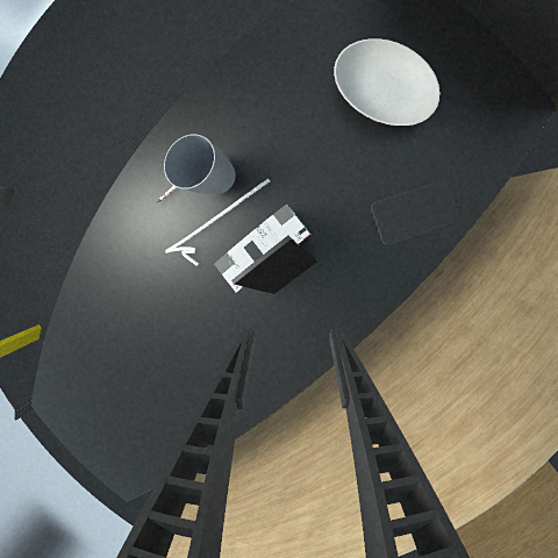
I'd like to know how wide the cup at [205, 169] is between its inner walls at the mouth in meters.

0.073

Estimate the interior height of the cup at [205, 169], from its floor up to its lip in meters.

0.112

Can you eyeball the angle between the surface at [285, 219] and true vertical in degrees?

90

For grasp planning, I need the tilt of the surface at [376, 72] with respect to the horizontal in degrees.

3

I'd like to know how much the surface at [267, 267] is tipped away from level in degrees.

67

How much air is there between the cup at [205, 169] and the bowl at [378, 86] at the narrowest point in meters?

0.204

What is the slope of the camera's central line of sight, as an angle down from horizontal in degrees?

77

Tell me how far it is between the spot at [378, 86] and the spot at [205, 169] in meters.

0.336

